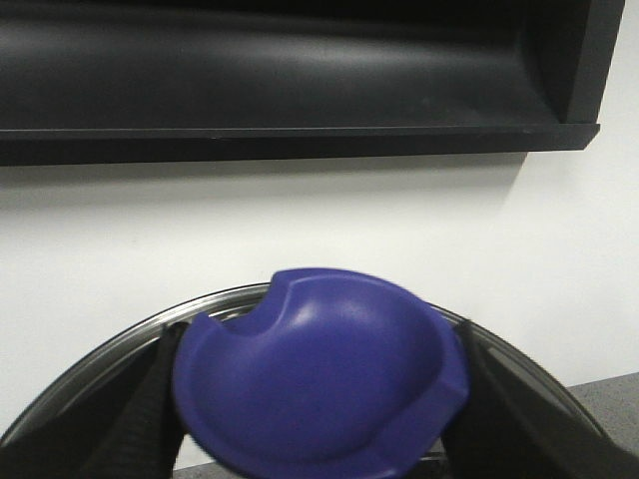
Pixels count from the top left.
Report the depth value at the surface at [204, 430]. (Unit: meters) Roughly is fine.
0.09 meters
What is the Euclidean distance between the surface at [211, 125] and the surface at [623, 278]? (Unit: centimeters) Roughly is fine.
51 centimeters
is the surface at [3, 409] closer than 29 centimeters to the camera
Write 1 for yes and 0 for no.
0
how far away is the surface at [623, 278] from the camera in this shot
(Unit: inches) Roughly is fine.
23 inches
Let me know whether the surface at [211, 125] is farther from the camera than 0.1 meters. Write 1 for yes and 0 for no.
1
